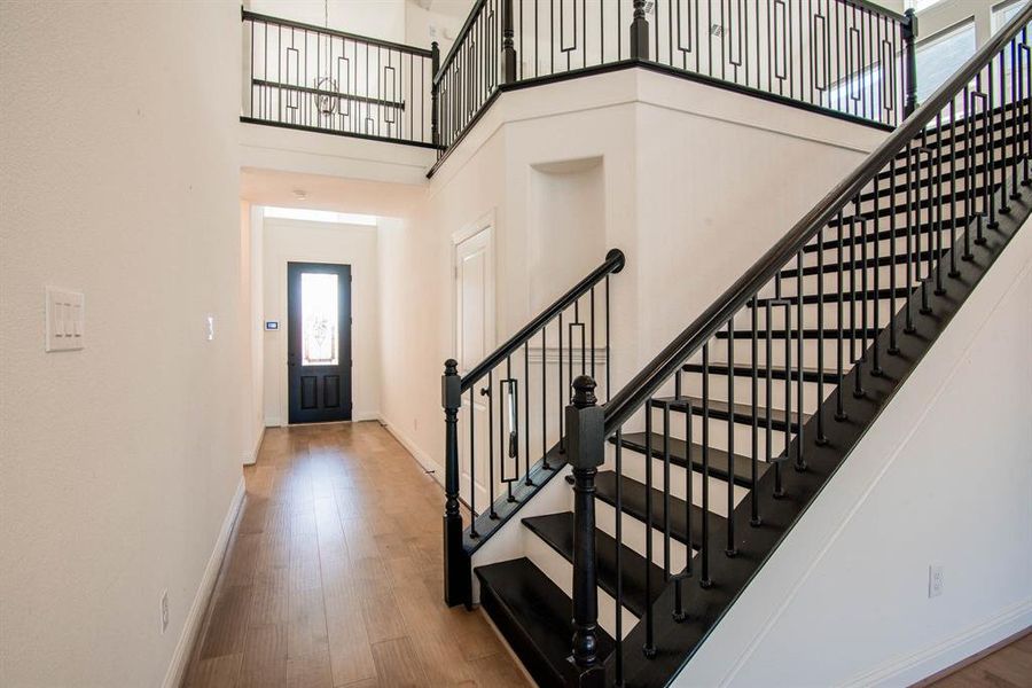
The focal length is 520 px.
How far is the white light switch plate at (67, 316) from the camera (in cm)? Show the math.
Endpoints: (64, 288), (64, 352)
True size ≈ 13.2 cm
Size in the image = 352 - 288 = 64 px
Depth = focal length · true size / size in the image = 520 · 13.2 / 64 = 107.2 cm
